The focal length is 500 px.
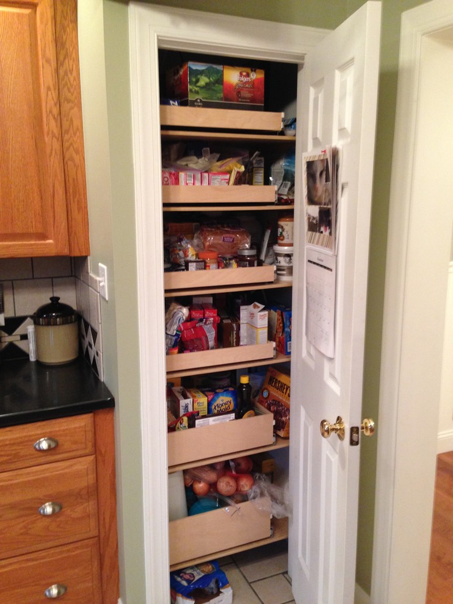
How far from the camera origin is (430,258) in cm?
149

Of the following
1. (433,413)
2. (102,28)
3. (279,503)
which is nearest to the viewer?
(102,28)

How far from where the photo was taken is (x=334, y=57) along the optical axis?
4.30 feet

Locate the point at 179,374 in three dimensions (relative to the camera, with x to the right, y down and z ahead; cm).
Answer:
(-16, 25, 172)

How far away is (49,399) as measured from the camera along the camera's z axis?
1.59 meters

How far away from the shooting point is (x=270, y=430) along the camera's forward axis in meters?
1.89

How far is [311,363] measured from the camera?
1.58 meters

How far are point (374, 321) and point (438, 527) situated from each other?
130cm

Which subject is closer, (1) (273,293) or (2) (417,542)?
(2) (417,542)

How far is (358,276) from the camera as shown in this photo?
1227 mm

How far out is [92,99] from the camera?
1.53m

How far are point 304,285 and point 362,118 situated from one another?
1.92ft

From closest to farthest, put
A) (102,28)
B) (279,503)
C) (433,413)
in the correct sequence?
(102,28) → (433,413) → (279,503)

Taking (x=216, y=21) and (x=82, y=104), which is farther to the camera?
(x=82, y=104)

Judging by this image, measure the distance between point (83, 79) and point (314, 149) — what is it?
31.1 inches

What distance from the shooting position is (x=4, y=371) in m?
1.89

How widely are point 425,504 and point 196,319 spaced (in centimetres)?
97

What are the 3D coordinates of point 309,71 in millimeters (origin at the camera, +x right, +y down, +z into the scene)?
(247, -689, 1505)

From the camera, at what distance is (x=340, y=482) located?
4.45 ft

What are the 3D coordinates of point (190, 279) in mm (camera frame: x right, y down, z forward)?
(-120, -74, 1666)

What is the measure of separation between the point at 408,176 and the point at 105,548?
1.51 metres

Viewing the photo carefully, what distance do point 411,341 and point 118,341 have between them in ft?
2.84

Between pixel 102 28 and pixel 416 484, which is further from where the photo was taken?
pixel 416 484
